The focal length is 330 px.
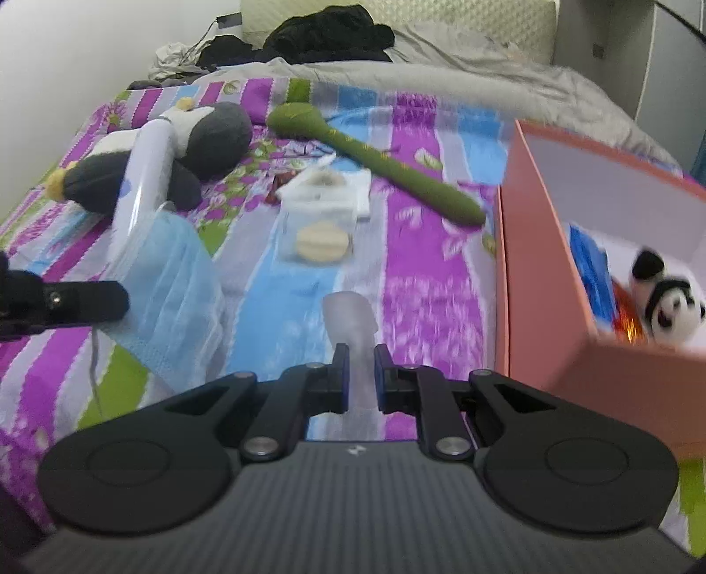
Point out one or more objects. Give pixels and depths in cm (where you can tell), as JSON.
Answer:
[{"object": "pink box", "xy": [530, 265], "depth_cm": 18.4}, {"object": "mask", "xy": [177, 283]}, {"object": "small panda plush", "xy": [671, 305]}]

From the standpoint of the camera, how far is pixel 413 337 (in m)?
0.233

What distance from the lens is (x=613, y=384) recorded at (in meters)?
0.098

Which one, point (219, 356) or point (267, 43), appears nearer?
point (219, 356)

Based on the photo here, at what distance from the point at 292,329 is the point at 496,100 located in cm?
58.1

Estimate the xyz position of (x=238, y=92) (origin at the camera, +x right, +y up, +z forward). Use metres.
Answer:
(-0.249, 0.385, 0.577)

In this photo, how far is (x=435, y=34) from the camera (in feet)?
2.713

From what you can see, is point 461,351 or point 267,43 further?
point 267,43

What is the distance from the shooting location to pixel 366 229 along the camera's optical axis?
0.339 metres

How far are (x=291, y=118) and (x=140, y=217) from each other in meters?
0.333

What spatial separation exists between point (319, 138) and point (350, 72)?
0.230 meters

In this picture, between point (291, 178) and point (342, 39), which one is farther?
point (342, 39)

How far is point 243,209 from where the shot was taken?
1.212 feet

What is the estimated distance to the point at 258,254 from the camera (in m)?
0.308

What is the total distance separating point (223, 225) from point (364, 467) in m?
0.345

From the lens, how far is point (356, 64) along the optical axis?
0.655m

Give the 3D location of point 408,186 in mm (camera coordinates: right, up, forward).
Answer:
(62, 108, 384)

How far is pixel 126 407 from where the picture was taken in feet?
0.590
